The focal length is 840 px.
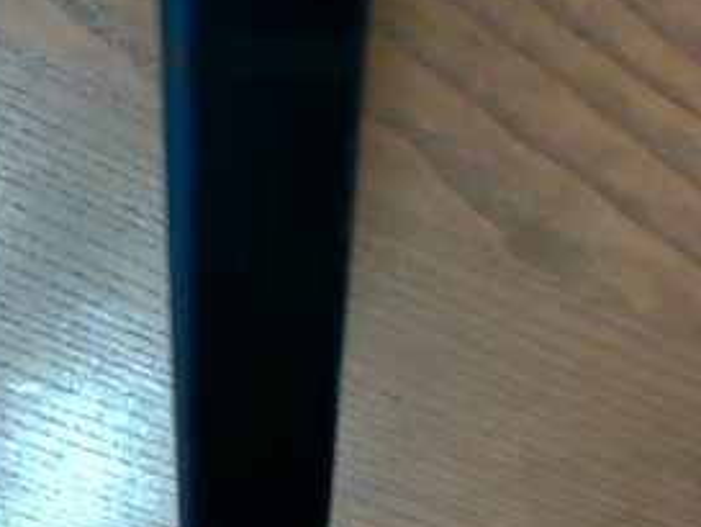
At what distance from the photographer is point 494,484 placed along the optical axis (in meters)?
0.23

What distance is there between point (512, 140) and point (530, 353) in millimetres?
57

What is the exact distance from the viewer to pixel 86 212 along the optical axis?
0.599 ft

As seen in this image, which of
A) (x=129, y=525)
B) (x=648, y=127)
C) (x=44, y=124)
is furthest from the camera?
(x=129, y=525)

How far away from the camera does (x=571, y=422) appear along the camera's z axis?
231mm

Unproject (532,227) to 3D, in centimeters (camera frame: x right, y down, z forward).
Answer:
(4.3, -0.8, 20.5)

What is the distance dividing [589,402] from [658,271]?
0.129ft

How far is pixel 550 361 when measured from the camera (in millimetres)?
221

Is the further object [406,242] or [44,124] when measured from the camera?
[406,242]

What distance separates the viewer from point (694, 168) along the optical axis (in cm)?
20.6

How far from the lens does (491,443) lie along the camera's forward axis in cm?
22.9

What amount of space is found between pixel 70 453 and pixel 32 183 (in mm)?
73

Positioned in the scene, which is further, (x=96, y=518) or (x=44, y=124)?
(x=96, y=518)

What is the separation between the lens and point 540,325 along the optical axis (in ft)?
0.71

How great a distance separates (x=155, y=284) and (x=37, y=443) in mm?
54

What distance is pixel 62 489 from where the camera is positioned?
0.693 feet

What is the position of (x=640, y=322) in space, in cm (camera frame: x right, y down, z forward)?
(7.3, 1.5, 22.1)

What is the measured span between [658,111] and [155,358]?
0.428ft

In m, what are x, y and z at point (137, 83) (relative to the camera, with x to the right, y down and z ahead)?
(-0.045, -0.038, 0.174)

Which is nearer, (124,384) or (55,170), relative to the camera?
(55,170)

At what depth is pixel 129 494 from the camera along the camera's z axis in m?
0.21

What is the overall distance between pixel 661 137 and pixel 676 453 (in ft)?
0.31

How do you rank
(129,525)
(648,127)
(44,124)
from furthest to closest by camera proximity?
(129,525) > (648,127) > (44,124)
